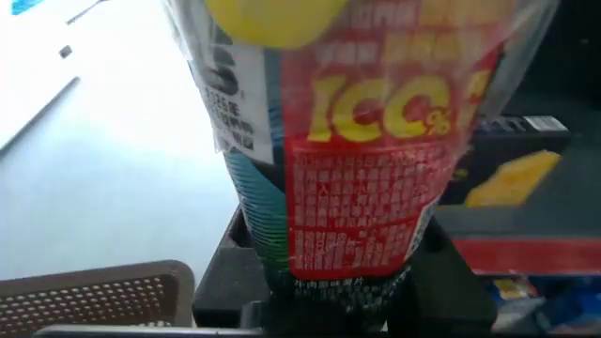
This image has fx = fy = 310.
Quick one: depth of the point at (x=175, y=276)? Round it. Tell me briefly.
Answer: 33 cm from the camera.
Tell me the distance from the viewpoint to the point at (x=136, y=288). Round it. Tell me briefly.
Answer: Estimated at 33 cm.
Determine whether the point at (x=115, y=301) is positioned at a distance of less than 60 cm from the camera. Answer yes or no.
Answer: Yes
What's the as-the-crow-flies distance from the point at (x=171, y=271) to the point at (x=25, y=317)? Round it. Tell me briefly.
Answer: About 15 cm.
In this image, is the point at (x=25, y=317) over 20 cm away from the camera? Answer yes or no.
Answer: Yes
